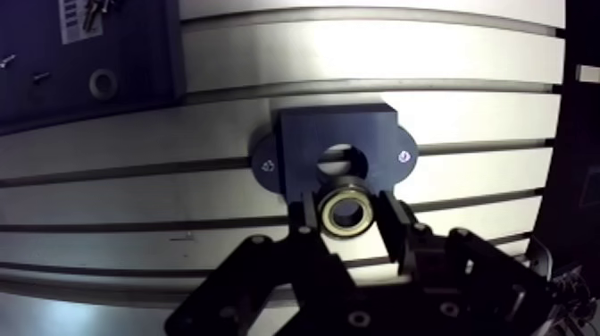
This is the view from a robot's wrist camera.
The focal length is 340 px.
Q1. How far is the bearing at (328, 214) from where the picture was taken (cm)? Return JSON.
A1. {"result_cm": 17.4}

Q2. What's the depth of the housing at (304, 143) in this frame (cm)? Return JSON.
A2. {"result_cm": 21.3}

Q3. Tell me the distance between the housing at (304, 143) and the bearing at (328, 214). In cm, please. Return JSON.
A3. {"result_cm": 5.6}

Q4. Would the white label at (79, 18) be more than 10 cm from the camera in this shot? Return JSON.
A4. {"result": true}

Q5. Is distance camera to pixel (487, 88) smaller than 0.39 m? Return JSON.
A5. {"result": true}

